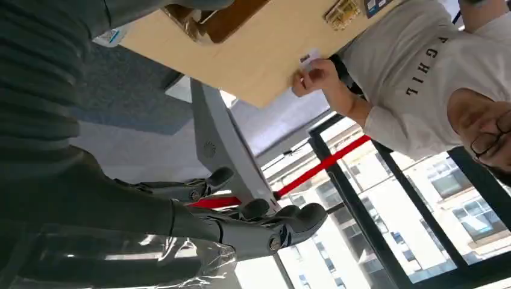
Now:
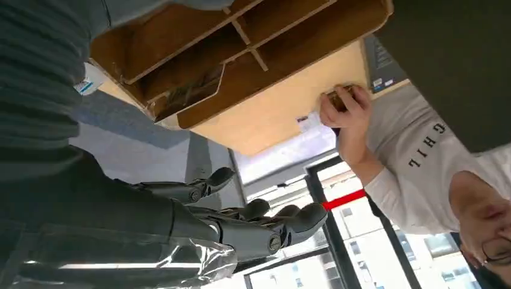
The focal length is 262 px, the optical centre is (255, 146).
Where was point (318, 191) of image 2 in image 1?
[324, 150]
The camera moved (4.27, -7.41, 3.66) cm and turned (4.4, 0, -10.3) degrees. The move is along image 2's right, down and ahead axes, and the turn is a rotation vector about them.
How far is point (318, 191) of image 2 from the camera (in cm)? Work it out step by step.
Same point in image 1: (324, 150)
Lens distortion: small
Corrected for the turn = (324, 150) rotated by (-4.4, 0, 10.3) degrees = (321, 182)
Disparity in y = 182 - 191 = -9 px, too small to triangulate
Estimated depth ~ 347.1 cm
